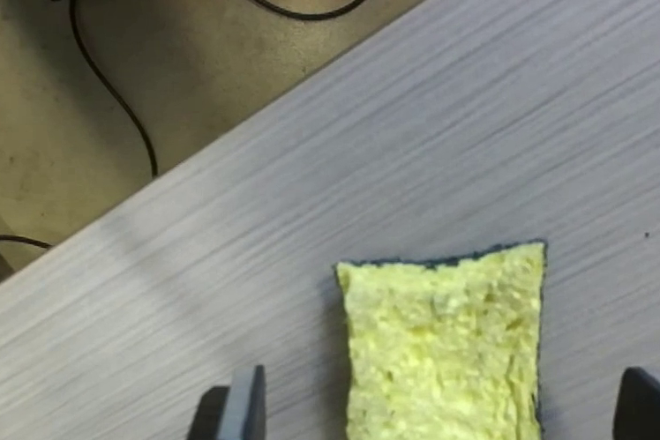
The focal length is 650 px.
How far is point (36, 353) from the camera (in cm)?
19.4
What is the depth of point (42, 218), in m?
1.157
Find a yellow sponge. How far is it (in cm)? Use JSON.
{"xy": [443, 352], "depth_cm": 16.2}
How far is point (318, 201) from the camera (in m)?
0.170
